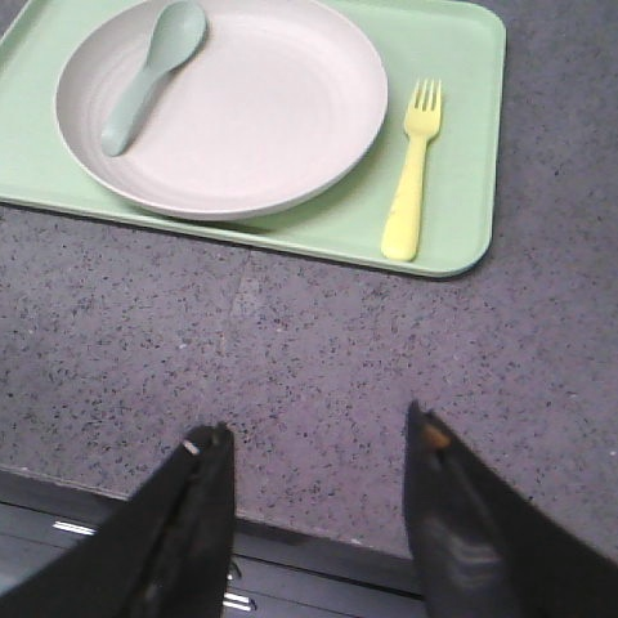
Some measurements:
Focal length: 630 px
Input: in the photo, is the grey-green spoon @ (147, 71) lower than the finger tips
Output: No
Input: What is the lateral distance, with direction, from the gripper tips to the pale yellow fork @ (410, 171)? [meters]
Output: Right 0.065 meters
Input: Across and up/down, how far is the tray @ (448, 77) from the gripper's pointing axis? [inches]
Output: Right 4.0 inches and up 2.2 inches
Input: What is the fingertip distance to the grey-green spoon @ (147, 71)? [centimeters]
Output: 42.1 centimeters
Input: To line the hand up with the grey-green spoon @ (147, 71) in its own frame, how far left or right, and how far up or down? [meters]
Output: Left 0.121 meters and up 0.060 meters
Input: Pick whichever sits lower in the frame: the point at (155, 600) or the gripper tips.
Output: The point at (155, 600)
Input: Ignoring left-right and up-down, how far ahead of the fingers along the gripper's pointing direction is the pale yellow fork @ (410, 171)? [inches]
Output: 12.7 inches
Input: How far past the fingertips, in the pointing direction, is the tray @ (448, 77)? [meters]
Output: 0.407 meters
